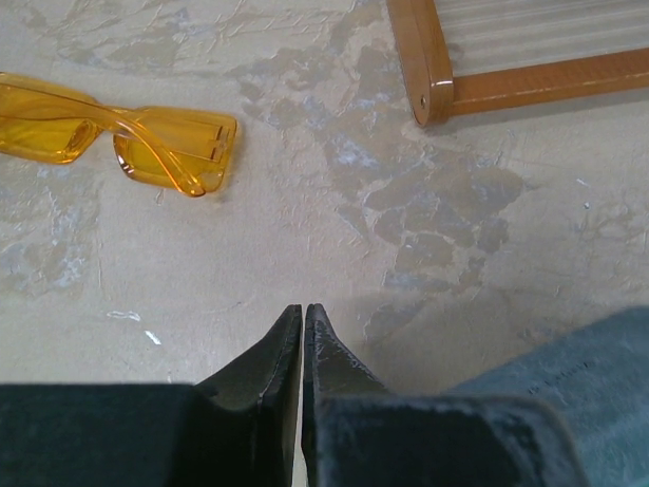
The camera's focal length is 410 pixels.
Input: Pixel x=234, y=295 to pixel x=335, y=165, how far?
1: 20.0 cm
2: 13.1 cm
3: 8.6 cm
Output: 3
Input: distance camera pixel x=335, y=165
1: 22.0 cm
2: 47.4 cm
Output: 1
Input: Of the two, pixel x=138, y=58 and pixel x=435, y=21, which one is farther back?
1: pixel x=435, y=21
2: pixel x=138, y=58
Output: 2
